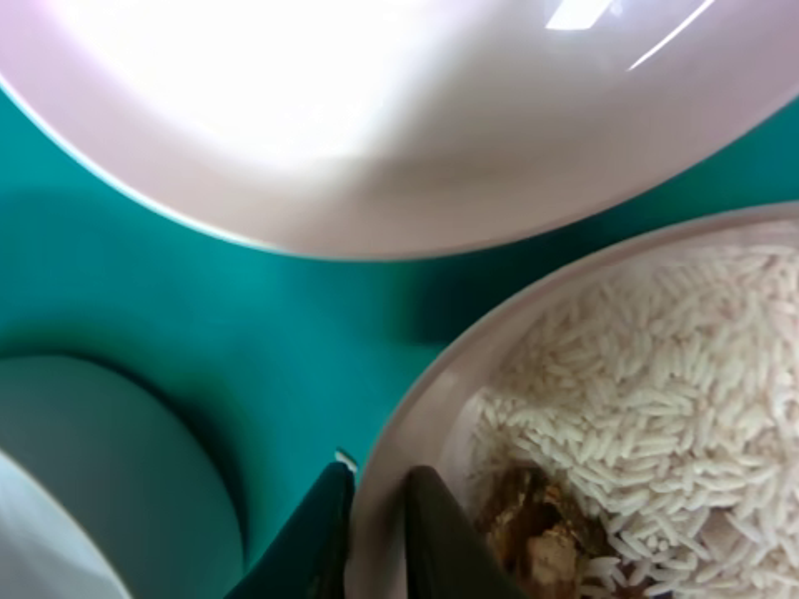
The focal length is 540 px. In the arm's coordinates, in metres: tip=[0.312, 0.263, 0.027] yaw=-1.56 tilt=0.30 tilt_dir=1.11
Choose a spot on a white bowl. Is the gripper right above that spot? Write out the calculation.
White bowl: at (333, 127)
Where the gripper would land: (416, 408)
Offset right in the image ≈ -0.017 m
Offset up in the image ≈ 0.062 m
Image right, in the arm's axes = (cos(yaw), sin(yaw)) = (cos(-1.56), sin(-1.56)) = (0.011, -1.000)
Image up, in the arm's axes = (-sin(yaw), cos(yaw)) = (1.000, 0.011)
Move = offset right × image right + offset up × image up = -0.017 × (0.011, -1.000) + 0.062 × (1.000, 0.011) = (0.062, 0.018) m
Target = tip + move = (0.312, 0.263) + (0.062, 0.018) = (0.374, 0.281) m
Length of the move = √(0.062² + 0.018²) = 0.065 m
Lined up (within 0.02 m)? 0.065 ≥ 0.02, so no
